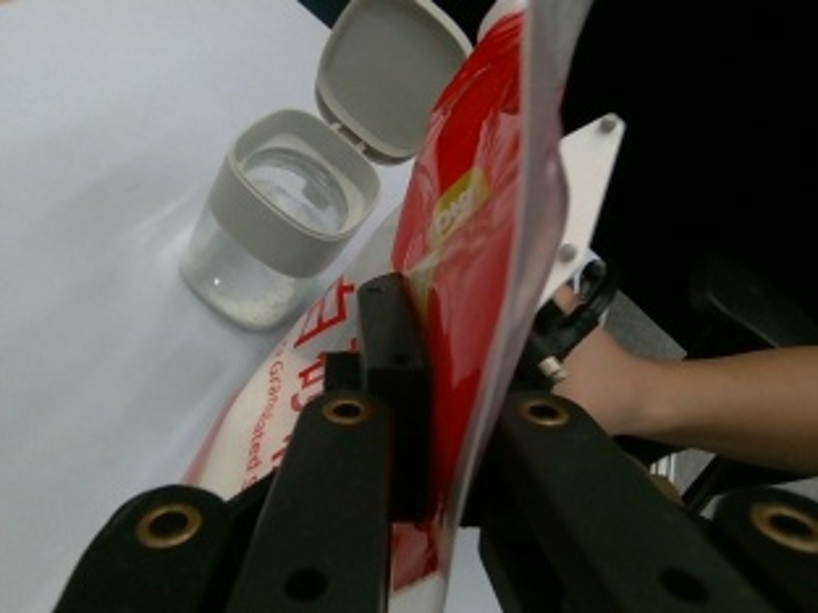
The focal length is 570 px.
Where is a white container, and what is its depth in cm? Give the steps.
Location: (294, 187)
Endpoints: (271, 116), (375, 195)
Span in the image = sqrt((375 - 271)^2 + (195 - 116)^2) = 131 px
True span: about 6.9 cm
Depth = focal length * true span / span in the image = 570 * 6.9 / 131 = 30.0 cm
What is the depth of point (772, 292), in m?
0.498
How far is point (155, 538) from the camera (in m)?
0.059
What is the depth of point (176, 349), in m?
0.318
